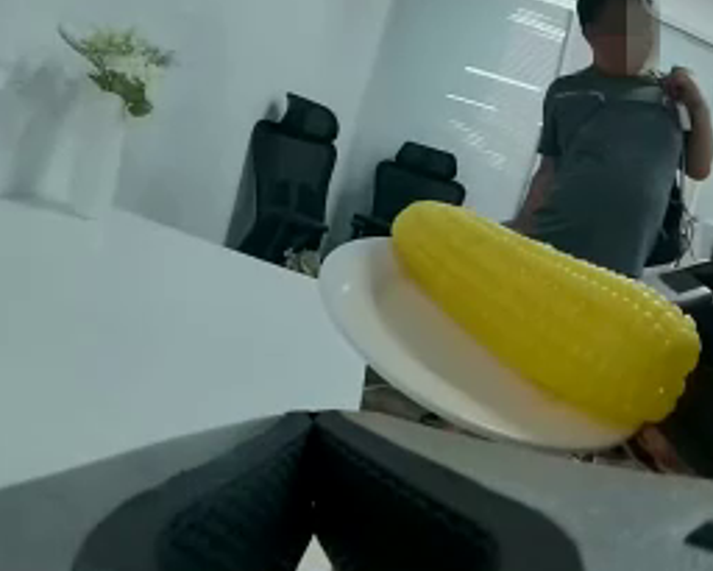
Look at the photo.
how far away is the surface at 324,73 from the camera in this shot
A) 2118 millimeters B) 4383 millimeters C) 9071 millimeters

A

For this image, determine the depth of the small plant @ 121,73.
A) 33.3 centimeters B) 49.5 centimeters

B

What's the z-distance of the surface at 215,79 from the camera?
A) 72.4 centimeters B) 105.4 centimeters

B

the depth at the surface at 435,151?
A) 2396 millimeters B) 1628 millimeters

A

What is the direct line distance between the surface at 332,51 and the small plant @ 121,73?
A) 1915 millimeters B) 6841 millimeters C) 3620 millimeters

A

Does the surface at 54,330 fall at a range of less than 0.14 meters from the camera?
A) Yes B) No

B

